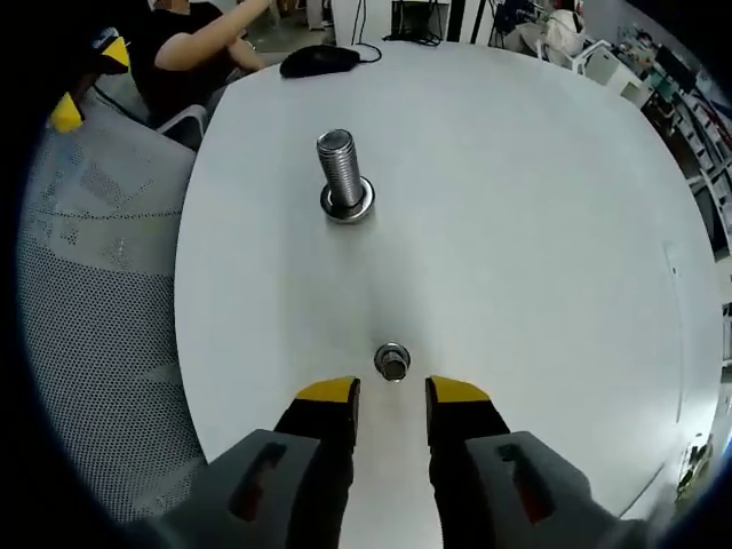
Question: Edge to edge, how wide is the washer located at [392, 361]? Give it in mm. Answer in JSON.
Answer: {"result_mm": 21}

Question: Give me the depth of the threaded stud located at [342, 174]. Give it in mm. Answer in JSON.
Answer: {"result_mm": 130}

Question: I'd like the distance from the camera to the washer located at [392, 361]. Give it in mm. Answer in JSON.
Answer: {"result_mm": 127}

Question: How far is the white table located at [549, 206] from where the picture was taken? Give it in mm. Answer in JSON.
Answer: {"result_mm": 172}

